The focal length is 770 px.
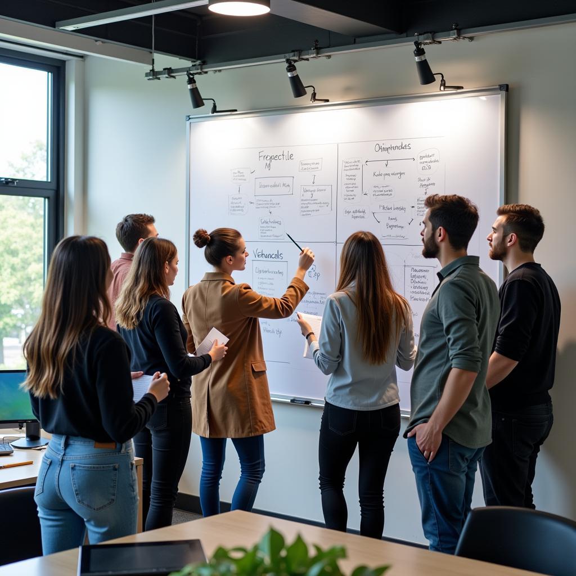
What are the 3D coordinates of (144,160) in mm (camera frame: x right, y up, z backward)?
(-929, 827, -4965)

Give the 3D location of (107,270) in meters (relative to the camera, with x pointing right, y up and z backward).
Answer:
(-0.53, 0.05, -2.23)

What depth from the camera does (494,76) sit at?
3.62 meters

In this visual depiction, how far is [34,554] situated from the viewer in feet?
8.25

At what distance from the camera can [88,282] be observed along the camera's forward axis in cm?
218

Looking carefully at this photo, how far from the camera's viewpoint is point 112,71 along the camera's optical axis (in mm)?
5125

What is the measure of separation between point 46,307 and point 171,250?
112cm

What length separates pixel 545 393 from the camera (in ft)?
10.7

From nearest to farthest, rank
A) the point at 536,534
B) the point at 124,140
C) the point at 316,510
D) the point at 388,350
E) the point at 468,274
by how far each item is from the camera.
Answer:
the point at 536,534, the point at 468,274, the point at 388,350, the point at 316,510, the point at 124,140

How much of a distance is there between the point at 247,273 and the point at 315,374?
2.39ft

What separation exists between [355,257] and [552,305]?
0.85 metres

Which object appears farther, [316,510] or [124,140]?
[124,140]

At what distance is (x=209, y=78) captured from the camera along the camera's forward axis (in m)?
4.65

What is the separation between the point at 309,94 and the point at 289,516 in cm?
237

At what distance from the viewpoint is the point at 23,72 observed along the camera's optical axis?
5.11 m

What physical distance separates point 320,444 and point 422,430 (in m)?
0.73

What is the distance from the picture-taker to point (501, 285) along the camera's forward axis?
133 inches

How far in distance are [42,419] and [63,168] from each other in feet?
11.2

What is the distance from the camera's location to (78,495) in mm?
2162

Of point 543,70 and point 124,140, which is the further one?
point 124,140

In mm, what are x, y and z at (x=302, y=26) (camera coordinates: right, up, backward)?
(83, 1453, -4246)

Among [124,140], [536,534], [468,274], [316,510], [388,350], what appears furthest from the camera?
[124,140]
